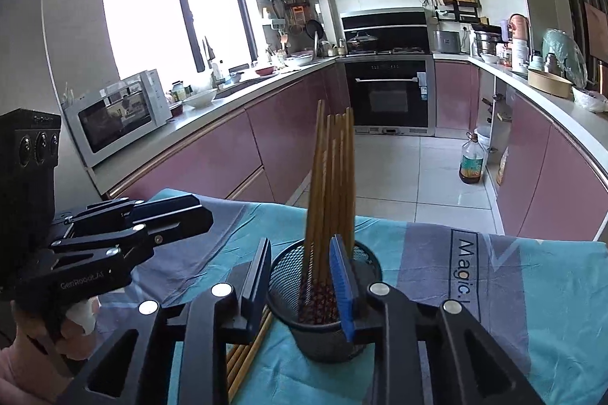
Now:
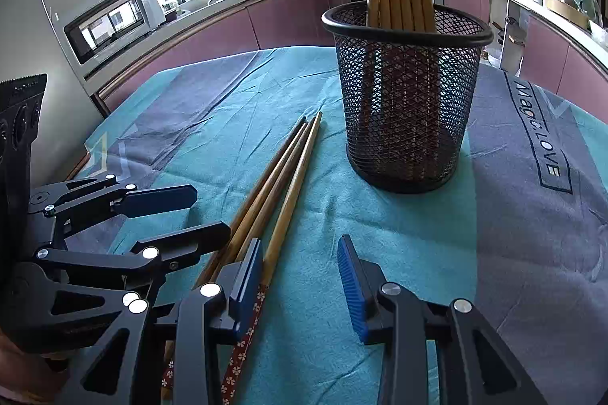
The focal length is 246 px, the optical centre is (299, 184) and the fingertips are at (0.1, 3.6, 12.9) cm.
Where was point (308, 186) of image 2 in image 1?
[265, 350]
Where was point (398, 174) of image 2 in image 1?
[318, 355]
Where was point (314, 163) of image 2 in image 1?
[271, 335]
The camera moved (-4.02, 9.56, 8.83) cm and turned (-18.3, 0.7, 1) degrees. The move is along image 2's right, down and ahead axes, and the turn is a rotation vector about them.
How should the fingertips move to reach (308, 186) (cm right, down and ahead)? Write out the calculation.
Match in image 1: (265, 350)
Lens distortion: too large to triangulate
Depth by eye ≈ 15.9 cm
Right of the camera = (x - centre x) · depth / focal length = (308 - 299) · 15.9 / 246 = 0.6 cm
Down from the camera = (y - centre y) · depth / focal length = (186 - 184) · 15.9 / 246 = 0.1 cm
Offset = (right, down, depth) - fingertips = (0.6, 0.1, 15.9) - (0.1, 3.6, 12.9) = (0.5, -3.5, 3.0) cm
Between the fingers? no
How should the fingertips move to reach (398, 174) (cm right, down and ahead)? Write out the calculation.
Match in image 1: (318, 355)
Lens distortion: significant, but it mostly cancels in the depth
Without the rotation = (318, 355) rotated by (18.3, -0.7, -1) degrees = (314, 257)
Shift in x = 314 - 398 = -84 px
Pixels from centre = 314 - 299 = 15 px
Depth = (focal length · move right - pixels from centre · move ahead) / shift = (246 · (-4.02) - 15 · 8.83) / (-84) = (-988.92 - 132.45) / (-84) = -1121.37 / (-84) = 13.3 cm
Right of the camera ≈ 5.7 cm
Down from the camera ≈ -0.5 cm
Offset = (right, down, depth) - fingertips = (5.7, -0.5, 13.3) - (0.1, 3.6, 12.9) = (5.6, -4.1, 0.4) cm
Between the fingers? no
